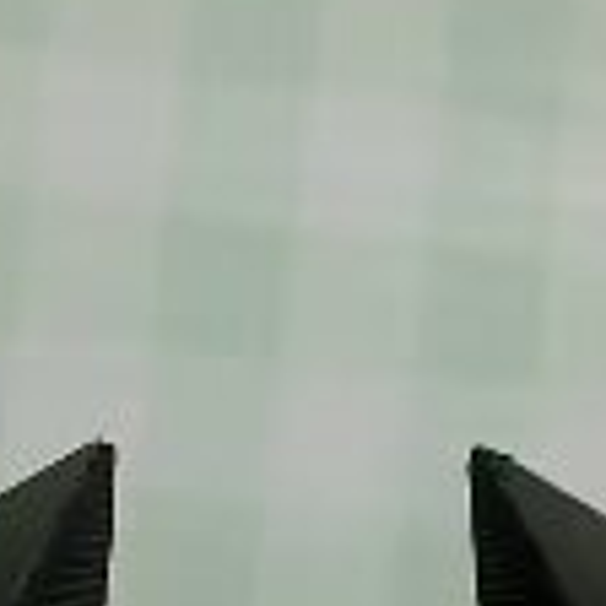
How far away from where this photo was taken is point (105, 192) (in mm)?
357

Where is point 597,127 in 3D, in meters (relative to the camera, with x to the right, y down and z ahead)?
(0.085, -0.051, 0.376)

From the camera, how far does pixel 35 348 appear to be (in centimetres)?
35.8

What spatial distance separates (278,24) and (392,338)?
0.094m

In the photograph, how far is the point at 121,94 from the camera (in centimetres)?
35.5

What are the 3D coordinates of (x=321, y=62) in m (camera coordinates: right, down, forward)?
(0.005, -0.067, 0.362)

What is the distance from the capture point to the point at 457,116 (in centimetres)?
37.0

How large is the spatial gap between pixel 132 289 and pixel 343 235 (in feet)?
0.200

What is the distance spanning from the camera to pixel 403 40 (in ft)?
1.199

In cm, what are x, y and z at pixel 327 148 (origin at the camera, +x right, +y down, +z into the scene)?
(0.7, -4.3, 36.5)

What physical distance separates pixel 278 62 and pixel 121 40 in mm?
43

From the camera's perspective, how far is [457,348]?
0.373 metres

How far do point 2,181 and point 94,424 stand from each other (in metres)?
0.071

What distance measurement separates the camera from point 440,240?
1.219 ft

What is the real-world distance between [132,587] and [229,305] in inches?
3.24

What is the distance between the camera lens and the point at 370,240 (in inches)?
14.52

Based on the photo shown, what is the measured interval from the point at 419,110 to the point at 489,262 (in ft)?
0.157

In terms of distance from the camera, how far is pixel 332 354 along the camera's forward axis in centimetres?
36.9
